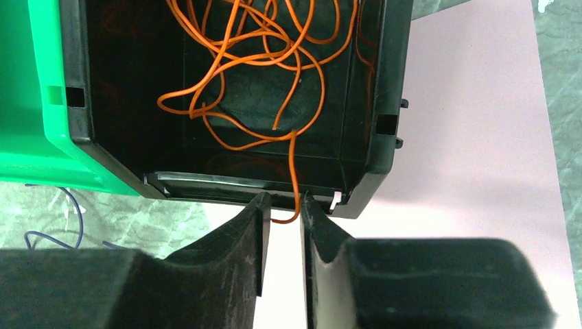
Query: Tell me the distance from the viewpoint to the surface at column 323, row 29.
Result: 16.9 cm.
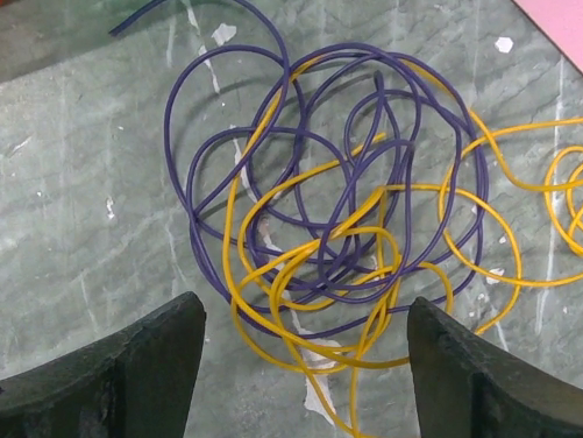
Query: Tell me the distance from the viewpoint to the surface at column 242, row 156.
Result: 17.3 cm.
